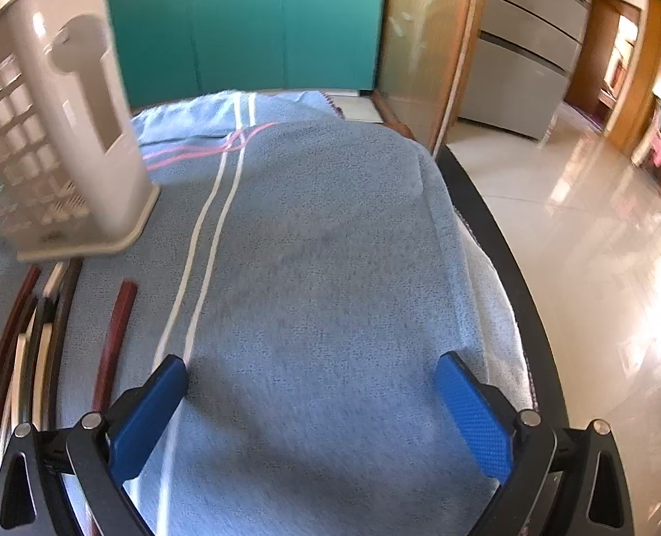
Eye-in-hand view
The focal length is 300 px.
Quick one: depth of the point at (401, 185) (millimetres)? Format: JSON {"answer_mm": 161}
Find the distance between the point at (182, 55) and the point at (286, 124). Give it in millimetres. Format: JSON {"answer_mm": 1353}
Please determine how far apart the point at (189, 311) and the point at (401, 185) are. Give it in millimetres. Format: JSON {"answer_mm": 129}
Tell me how far into the scene the point at (286, 124) sits, measured from the camera. Give it in millimetres. Format: JSON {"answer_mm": 192}
What distance separates the point at (189, 311) from the camera (millimetres)? Format: JSON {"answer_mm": 125}
What depth does the camera see the point at (182, 55) at (millimetres)? Format: JSON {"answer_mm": 987}
the depth at the point at (248, 328) (millimetres)? Format: JSON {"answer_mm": 122}
